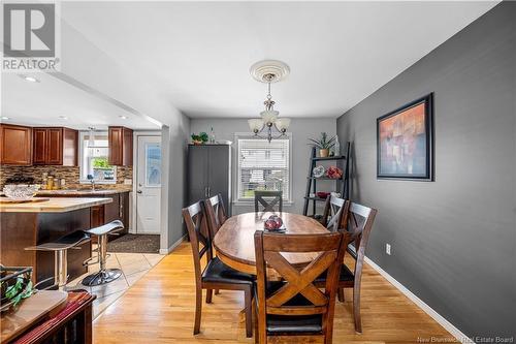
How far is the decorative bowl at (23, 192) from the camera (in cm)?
259.2
